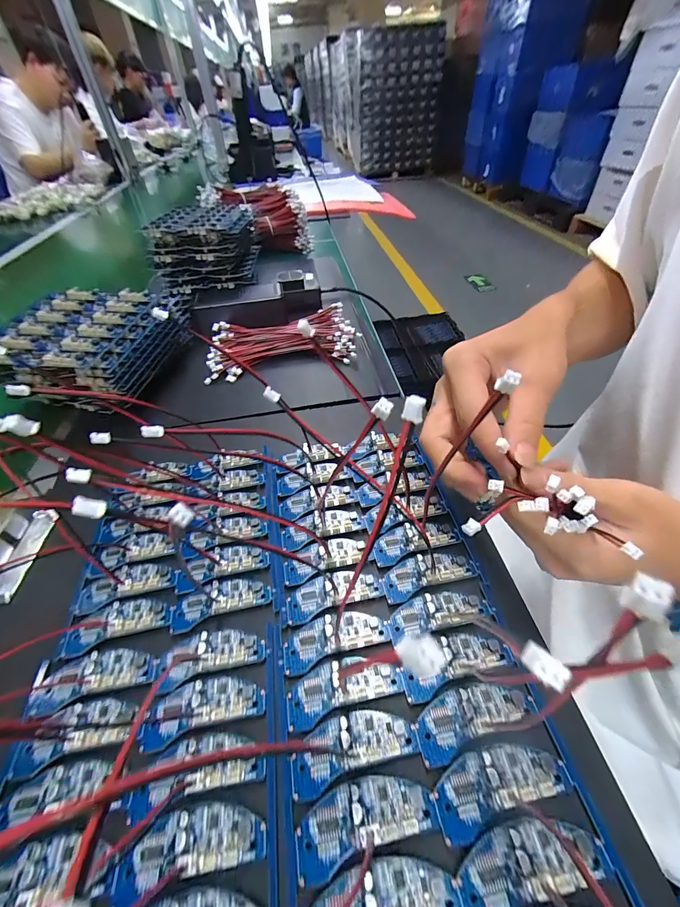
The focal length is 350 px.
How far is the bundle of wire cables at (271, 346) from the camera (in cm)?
46.8
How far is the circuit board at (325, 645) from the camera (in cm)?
21.2
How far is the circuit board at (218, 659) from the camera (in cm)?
20.9
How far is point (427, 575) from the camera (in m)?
0.24
